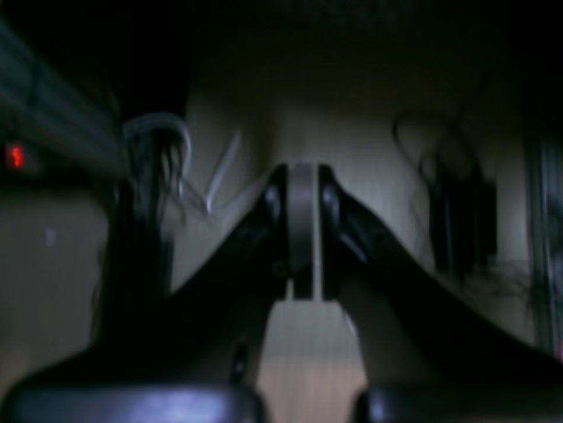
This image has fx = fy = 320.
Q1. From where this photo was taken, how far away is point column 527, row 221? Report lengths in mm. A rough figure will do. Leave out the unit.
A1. 373

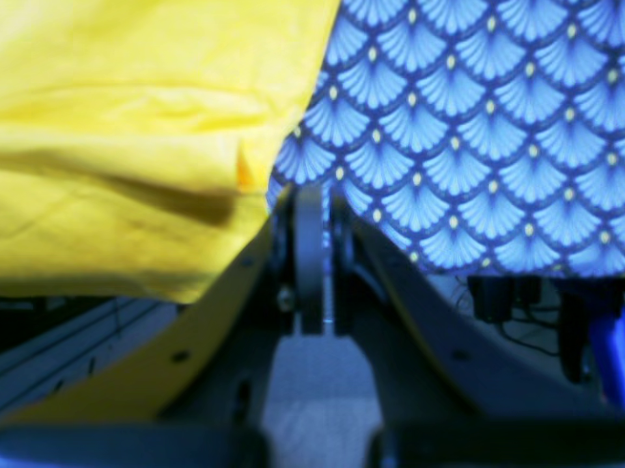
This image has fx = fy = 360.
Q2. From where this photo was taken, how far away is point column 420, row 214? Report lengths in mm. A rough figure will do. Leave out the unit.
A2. 177

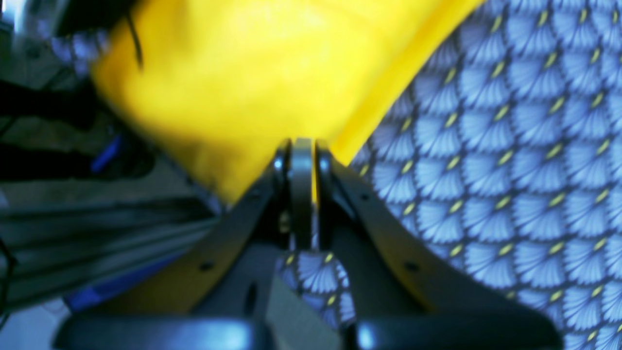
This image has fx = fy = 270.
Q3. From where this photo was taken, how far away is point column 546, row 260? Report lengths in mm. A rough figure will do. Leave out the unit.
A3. 159

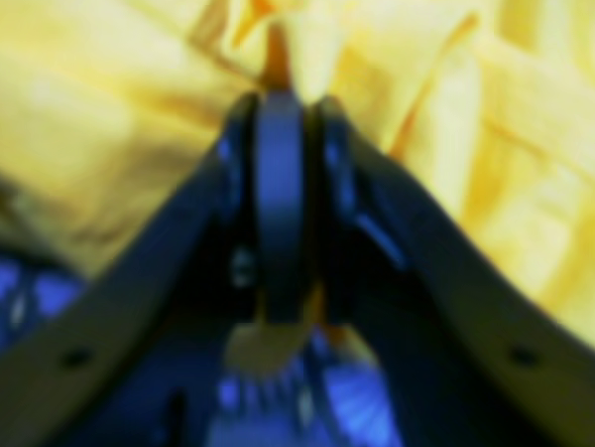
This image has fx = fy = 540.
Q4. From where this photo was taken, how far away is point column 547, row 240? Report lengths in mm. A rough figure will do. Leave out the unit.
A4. 117

